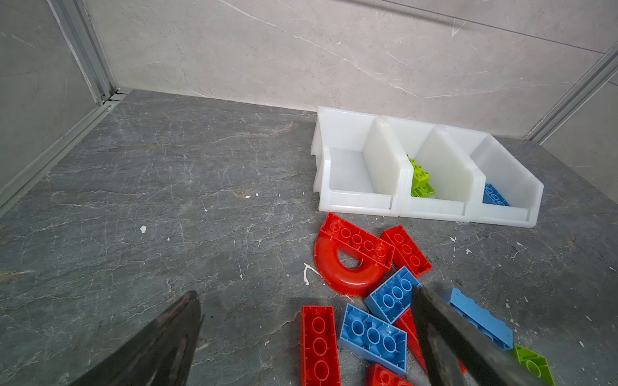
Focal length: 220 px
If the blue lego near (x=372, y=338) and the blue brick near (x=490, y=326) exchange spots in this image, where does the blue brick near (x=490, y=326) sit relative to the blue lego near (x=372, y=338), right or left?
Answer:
left
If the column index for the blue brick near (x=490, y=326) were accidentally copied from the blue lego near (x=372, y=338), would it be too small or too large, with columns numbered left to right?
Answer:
too small
